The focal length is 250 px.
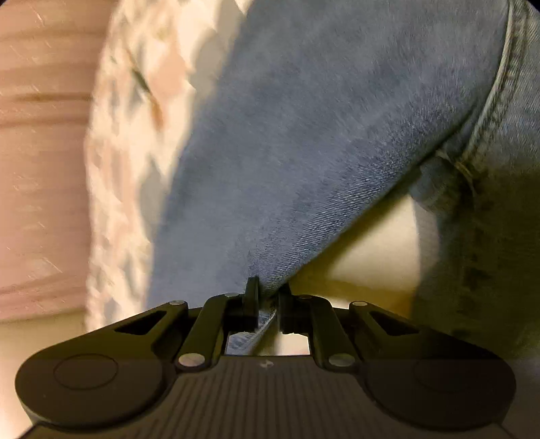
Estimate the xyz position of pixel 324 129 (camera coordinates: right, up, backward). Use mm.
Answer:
(26, 42, -113)

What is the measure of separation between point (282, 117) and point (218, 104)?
0.063 meters

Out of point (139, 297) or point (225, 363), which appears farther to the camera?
point (139, 297)

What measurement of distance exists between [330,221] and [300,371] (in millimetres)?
76

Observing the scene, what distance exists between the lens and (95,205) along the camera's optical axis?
2.224 ft

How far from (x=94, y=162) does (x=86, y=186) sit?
86.3cm

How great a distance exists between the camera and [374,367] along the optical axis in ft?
0.166

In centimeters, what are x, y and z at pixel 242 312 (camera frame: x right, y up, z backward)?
(-1.1, -3.6, -9.5)

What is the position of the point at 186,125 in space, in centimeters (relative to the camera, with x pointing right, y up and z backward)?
(-8.0, 9.1, -22.1)

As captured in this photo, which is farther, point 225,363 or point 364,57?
point 364,57

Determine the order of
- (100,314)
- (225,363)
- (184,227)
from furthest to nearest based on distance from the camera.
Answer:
(100,314), (184,227), (225,363)

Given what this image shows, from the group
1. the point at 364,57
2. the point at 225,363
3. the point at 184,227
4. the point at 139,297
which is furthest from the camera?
the point at 139,297

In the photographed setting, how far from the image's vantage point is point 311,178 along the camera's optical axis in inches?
4.70

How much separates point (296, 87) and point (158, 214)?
23.6 centimetres

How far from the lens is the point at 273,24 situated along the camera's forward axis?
0.414 feet

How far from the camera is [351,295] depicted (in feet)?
0.405

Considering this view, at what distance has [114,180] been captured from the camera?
0.442 meters

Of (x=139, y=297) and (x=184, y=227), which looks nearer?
(x=184, y=227)

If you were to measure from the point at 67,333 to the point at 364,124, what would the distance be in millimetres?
2000

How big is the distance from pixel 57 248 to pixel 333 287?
5.825 feet

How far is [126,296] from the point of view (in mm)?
506

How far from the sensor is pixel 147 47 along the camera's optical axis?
0.298 meters

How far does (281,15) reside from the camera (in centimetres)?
12.1
